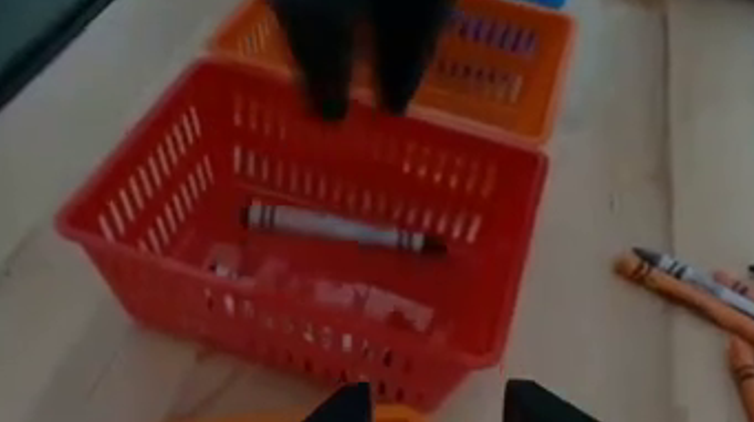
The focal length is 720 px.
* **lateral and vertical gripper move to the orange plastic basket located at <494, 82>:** Right: 2.3 inches / up: 0.9 inches.
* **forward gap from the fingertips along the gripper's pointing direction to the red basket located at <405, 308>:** 7.1 inches.
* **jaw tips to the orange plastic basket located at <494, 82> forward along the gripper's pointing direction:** 12.0 inches.
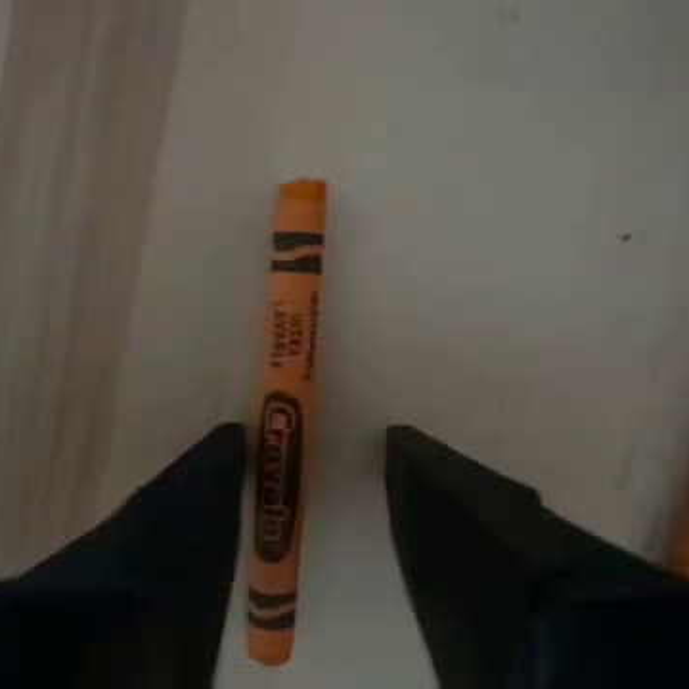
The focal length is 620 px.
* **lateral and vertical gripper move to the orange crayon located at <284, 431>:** Left: 0.3 inches / up: 0.5 inches.
